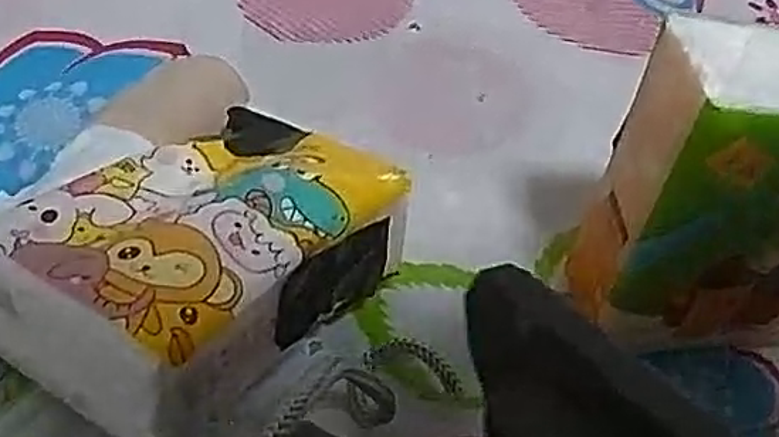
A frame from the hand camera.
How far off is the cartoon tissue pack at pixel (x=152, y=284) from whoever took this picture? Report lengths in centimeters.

13.7 cm

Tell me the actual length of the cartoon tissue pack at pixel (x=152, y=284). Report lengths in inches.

3.2 in

